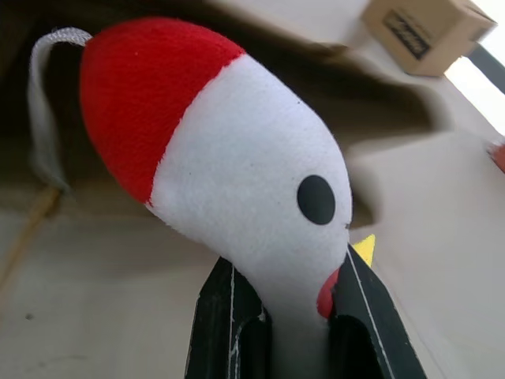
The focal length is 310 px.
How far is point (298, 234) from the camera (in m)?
0.058
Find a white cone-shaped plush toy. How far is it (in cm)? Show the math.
Position in the image: (200, 133)
Edge pixels: (119, 25), (330, 289)
Span in the image = sqrt((330 - 119)^2 + (289 - 25)^2) = 338 px
Actual span ≈ 6.9 cm
Depth = focal length * actual span / span in the image = 310 * 6.9 / 338 = 6.3 cm
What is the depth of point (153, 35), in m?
0.063
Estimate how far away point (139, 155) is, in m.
0.063
